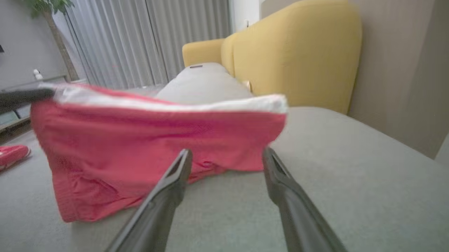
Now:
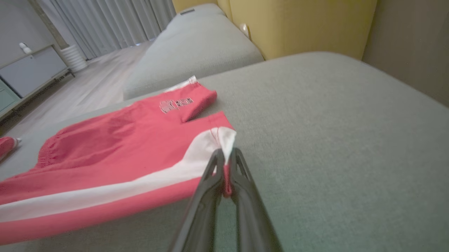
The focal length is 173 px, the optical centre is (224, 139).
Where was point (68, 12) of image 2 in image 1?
[86, 51]
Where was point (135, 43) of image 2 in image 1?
[142, 86]
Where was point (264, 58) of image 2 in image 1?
hidden
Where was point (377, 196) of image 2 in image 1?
[375, 209]
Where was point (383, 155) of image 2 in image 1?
[375, 180]
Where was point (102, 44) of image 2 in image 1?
[110, 82]
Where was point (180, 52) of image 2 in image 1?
[192, 95]
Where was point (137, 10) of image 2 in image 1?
[150, 59]
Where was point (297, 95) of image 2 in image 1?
[300, 134]
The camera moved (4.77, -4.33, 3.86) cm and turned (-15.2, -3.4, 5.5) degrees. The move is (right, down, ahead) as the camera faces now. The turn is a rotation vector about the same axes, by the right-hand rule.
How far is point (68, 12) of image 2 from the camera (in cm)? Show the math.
Same point in image 1: (86, 51)
Lens distortion: too large to triangulate
Estimated depth: about 288.2 cm
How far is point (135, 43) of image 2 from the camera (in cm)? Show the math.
Same point in image 1: (142, 86)
Lens distortion: small
With the camera's turn undone = (142, 86) rotated by (15.2, 3.4, -5.5) degrees = (138, 41)
Parallax in x = 138 - 135 = 3 px, too small to triangulate
Estimated depth: about 336.6 cm
